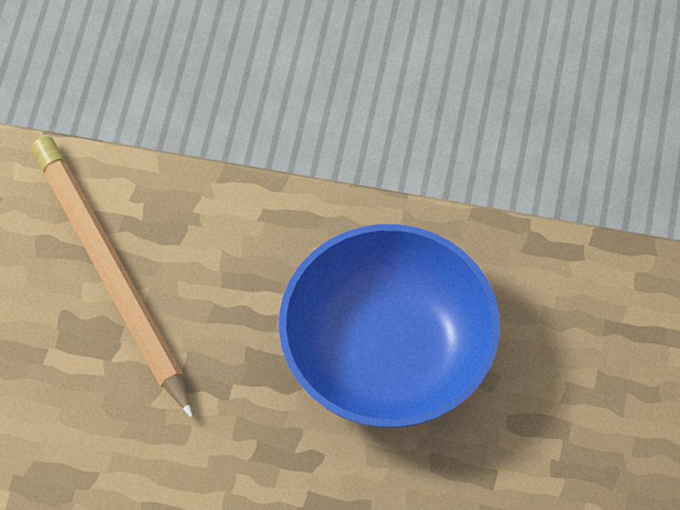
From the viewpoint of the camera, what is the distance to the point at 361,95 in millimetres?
1909

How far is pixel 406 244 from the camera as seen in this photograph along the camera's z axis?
0.800 m

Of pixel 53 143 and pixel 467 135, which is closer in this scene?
pixel 53 143

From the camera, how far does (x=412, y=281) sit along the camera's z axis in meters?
0.806

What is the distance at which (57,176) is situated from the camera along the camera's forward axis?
32.52 inches

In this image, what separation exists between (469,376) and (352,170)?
110.3cm

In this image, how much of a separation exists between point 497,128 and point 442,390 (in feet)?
3.701

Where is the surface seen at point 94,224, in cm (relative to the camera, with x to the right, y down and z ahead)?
(-10.4, -1.3, 81.6)

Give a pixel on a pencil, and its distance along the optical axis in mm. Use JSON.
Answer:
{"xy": [111, 270], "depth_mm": 806}

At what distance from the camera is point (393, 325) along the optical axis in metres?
0.802

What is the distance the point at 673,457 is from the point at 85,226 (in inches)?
10.35

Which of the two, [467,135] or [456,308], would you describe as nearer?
[456,308]

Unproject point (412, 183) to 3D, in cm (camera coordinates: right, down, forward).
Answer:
(7.0, -7.0, 186.6)

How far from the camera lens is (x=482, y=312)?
78.7 cm

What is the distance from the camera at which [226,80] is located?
191.7cm

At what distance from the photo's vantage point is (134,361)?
799 millimetres

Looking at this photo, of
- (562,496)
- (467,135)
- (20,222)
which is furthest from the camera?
(467,135)

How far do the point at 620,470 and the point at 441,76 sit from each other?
1170mm
